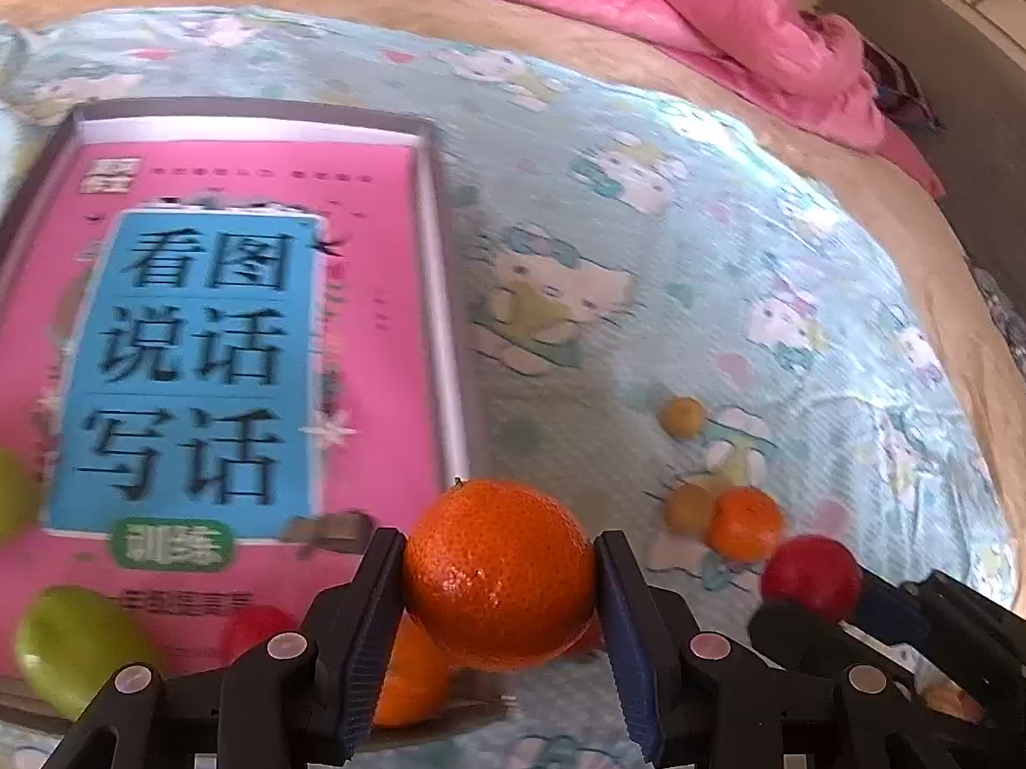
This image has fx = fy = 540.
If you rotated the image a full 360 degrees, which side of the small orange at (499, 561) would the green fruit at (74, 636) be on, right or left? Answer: left
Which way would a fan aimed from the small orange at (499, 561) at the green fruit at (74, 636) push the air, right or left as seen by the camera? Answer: left
